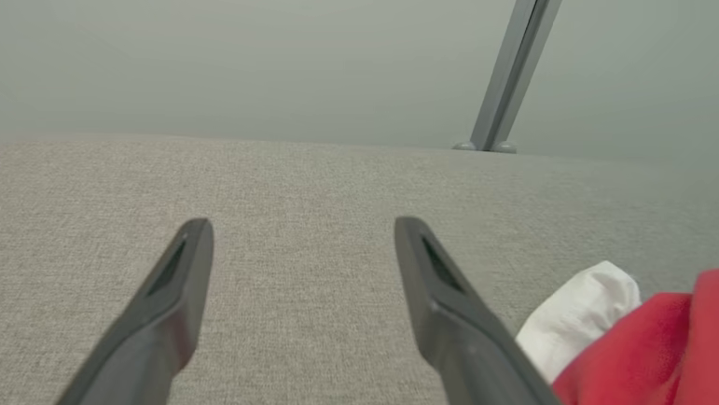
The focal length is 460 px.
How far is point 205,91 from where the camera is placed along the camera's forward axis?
0.64 metres

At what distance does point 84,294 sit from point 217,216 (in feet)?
0.30

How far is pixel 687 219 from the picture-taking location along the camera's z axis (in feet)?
1.20

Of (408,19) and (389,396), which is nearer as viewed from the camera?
(389,396)

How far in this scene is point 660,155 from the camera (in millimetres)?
834

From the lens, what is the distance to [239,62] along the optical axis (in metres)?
0.62

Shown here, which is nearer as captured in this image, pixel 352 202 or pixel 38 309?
pixel 38 309

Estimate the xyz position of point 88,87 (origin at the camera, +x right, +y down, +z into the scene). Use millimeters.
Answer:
(-382, -164, 605)

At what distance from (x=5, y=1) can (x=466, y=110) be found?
2.161 ft

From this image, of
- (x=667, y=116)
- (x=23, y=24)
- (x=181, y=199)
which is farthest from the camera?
(x=667, y=116)

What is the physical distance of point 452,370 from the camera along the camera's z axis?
7.6cm

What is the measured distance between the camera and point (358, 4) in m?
0.61

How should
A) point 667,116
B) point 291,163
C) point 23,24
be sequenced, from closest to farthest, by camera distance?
point 291,163 < point 23,24 < point 667,116

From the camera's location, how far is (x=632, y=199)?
38.3 cm

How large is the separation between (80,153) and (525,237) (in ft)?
1.09

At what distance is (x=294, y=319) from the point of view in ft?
0.72

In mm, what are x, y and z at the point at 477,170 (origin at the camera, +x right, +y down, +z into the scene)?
(98, -27, 390)

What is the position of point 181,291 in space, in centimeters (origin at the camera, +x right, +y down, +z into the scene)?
(-3.1, 1.6, 7.8)

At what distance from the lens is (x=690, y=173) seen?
44.3cm

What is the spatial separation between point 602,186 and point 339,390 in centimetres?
31.0

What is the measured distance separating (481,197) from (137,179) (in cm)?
24.9

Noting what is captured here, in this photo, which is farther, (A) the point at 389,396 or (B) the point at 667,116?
(B) the point at 667,116

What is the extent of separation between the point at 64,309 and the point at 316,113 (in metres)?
0.52
